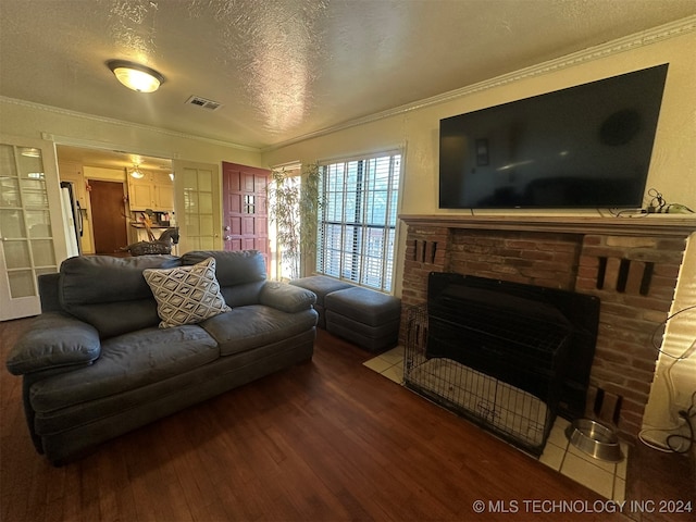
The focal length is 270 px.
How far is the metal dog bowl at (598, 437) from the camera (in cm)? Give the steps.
Opposite edges: (566, 429), (623, 455)
Physical size: about 38.0 cm
Apparent size = sqrt((623 - 566)^2 + (455 - 429)^2) = 63 px
Distance from the camera = focal length * physical size / apparent size = 270 * 38.0 / 63 = 162.9 cm
